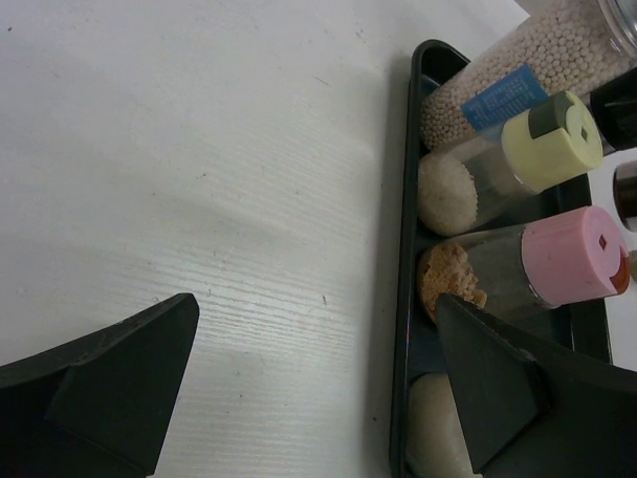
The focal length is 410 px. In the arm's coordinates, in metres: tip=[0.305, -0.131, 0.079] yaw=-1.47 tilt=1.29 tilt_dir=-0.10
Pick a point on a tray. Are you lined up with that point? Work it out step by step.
Tray: at (578, 325)
Going straight down, the gripper lands at: (240, 330)
Error right in the picture ≈ 0.319 m
Error up in the picture ≈ 0.030 m
Picture right, in the arm's axes = (cos(yaw), sin(yaw)) = (cos(-1.47), sin(-1.47)) = (0.101, -0.995)
Picture up, in the arm's axes = (-sin(yaw), cos(yaw)) = (0.995, 0.101)
Move = error right × picture right + error up × picture up = 0.319 × (0.101, -0.995) + 0.030 × (0.995, 0.101) = (0.062, -0.314) m
Target = tip + move = (0.305, -0.131) + (0.062, -0.314) = (0.367, -0.445) m
Length of the move = √(0.062² + (-0.314)²) = 0.320 m
Lined up (within 0.02 m)? 0.320 ≥ 0.02, so no
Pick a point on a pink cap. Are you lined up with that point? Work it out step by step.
Pink cap: at (573, 251)
Going straight down, the gripper lands at: (240, 330)
Error right in the picture ≈ 0.124 m
Error up in the picture ≈ 0.034 m
Picture right, in the arm's axes = (cos(yaw), sin(yaw)) = (cos(-1.47), sin(-1.47)) = (0.101, -0.995)
Picture up, in the arm's axes = (-sin(yaw), cos(yaw)) = (0.995, 0.101)
Move = error right × picture right + error up × picture up = 0.124 × (0.101, -0.995) + 0.034 × (0.995, 0.101) = (0.046, -0.120) m
Target = tip + move = (0.305, -0.131) + (0.046, -0.120) = (0.351, -0.251) m
Length of the move = √(0.046² + (-0.120)²) = 0.129 m
Lined up (within 0.02 m)? 0.129 ≥ 0.02, so no
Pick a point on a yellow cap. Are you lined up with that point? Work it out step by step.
Yellow cap: at (552, 146)
Going straight down, the gripper lands at: (240, 330)
Error right in the picture ≈ 0.123 m
Error up in the picture ≈ 0.091 m
Picture right, in the arm's axes = (cos(yaw), sin(yaw)) = (cos(-1.47), sin(-1.47)) = (0.101, -0.995)
Picture up, in the arm's axes = (-sin(yaw), cos(yaw)) = (0.995, 0.101)
Move = error right × picture right + error up × picture up = 0.123 × (0.101, -0.995) + 0.091 × (0.995, 0.101) = (0.103, -0.113) m
Target = tip + move = (0.305, -0.131) + (0.103, -0.113) = (0.408, -0.244) m
Length of the move = √(0.103² + (-0.113)²) = 0.153 m
Lined up (within 0.02 m)? 0.153 ≥ 0.02, so no
